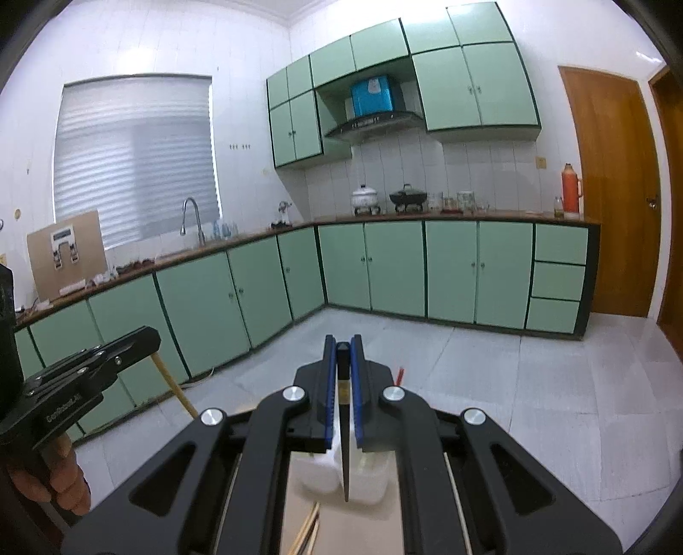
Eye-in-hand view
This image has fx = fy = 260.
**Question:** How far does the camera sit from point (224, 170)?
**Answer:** Somewhere near 195.7 centimetres.

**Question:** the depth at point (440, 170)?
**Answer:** 191.1 centimetres or so.

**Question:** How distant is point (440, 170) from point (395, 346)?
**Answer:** About 142.4 centimetres.

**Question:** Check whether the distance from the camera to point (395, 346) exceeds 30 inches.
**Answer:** Yes.

